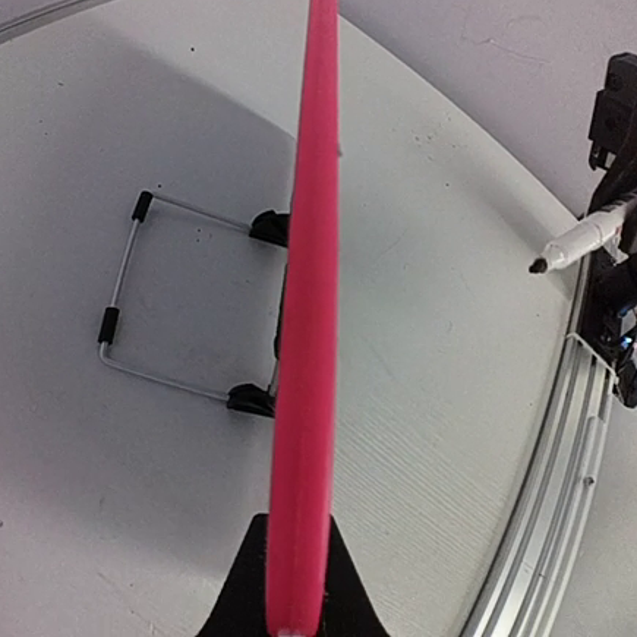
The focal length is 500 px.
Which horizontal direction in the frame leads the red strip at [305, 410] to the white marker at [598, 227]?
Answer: right
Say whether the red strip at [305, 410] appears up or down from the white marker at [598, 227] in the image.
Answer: down
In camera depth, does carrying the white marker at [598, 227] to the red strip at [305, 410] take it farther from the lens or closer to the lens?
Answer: closer
